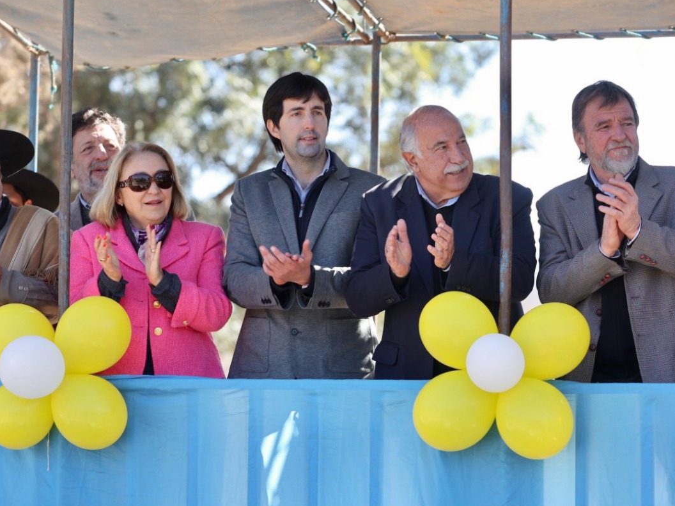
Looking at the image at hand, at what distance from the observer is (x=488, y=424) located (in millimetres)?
7207

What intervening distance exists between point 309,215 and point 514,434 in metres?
2.78

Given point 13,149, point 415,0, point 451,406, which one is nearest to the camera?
point 451,406

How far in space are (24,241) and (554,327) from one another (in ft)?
10.6

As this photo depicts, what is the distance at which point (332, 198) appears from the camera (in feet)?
31.6

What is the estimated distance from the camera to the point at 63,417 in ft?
25.5

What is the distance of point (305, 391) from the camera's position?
7661 millimetres

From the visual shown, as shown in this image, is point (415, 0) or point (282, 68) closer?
point (415, 0)

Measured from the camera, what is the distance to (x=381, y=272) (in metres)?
8.21

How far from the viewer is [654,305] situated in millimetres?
8490

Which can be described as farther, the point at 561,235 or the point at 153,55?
the point at 153,55

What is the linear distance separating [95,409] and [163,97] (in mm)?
27215

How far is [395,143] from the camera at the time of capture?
1521 inches

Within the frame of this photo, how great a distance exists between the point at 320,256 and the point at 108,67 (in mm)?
4694

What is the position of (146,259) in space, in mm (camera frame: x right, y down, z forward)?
(-674, 21, 8707)

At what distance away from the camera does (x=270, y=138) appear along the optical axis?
10.3 meters

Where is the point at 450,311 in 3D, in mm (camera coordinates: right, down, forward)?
(331, 172, 7222)

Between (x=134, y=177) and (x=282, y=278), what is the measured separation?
3.09 feet

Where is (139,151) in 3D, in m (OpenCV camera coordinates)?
(-0.75, -0.39, 9.40)

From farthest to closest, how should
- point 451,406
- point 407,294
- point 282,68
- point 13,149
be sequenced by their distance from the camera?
point 282,68
point 13,149
point 407,294
point 451,406

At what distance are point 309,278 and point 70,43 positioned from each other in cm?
118

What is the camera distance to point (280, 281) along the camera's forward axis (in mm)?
8598

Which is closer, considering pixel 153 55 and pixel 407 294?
pixel 407 294
